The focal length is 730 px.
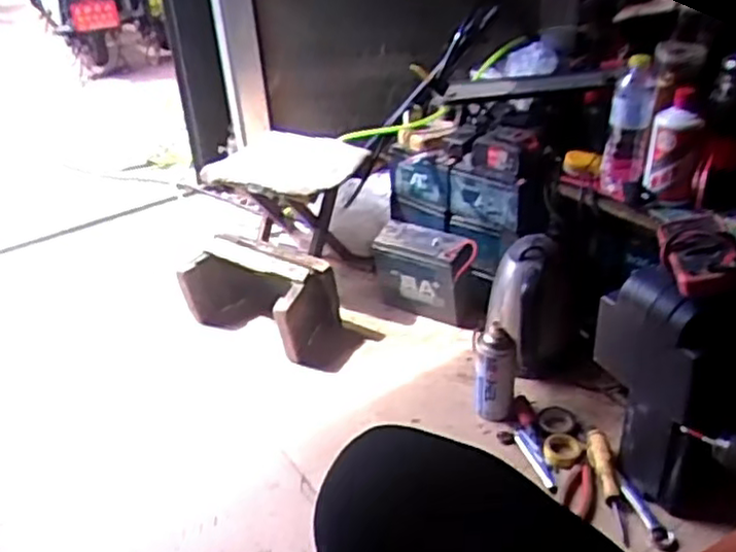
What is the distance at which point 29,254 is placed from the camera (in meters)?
1.809

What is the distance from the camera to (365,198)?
1706 mm

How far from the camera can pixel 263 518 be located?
108.0cm

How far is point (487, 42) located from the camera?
1.775m

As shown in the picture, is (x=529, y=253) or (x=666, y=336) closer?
(x=666, y=336)

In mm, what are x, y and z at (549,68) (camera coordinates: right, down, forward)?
(382, -437, 1538)

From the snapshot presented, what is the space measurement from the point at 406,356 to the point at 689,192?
0.588 m

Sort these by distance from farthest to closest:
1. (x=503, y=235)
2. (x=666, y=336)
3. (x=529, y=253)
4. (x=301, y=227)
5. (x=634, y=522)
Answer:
(x=301, y=227), (x=503, y=235), (x=529, y=253), (x=634, y=522), (x=666, y=336)

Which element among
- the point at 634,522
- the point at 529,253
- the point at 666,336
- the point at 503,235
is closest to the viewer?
the point at 666,336

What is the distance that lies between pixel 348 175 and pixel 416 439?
1.141 m

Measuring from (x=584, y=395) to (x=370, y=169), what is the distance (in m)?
0.672

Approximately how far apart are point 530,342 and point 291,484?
0.482m

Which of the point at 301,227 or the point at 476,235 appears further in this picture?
the point at 301,227

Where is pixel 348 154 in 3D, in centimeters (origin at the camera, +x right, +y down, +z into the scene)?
(-4.1, -25.3, 153.4)

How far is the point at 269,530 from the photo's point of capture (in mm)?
1063

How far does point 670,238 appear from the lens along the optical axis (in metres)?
0.889

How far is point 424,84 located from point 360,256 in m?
0.458

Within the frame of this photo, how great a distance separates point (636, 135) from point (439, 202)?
0.406 metres

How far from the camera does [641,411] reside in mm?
1020

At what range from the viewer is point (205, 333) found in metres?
1.529

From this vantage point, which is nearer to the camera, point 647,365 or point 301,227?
point 647,365

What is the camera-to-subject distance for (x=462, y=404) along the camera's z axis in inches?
50.10

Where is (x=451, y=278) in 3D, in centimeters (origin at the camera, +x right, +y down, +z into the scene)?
(16.1, 0.5, 141.3)
